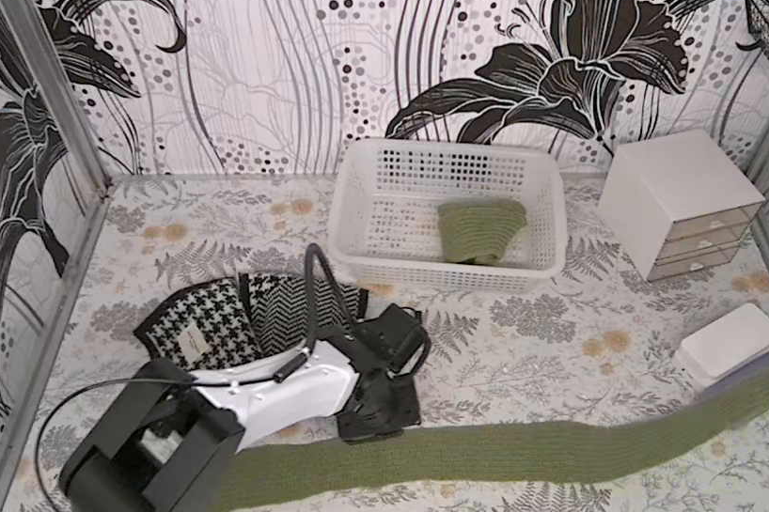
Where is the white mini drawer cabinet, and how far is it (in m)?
(675, 202), 1.010 m
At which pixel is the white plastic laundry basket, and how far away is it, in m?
(404, 212), 1.178 m
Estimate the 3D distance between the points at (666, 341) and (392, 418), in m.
0.457
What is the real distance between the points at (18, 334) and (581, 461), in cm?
82.5
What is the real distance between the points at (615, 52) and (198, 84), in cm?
67.1
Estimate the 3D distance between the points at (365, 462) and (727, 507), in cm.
45.9
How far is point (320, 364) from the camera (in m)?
0.624
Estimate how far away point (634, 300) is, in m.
1.072
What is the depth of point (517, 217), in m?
1.083
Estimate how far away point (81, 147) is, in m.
1.185
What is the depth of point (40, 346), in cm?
107.2
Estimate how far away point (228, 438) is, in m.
0.485
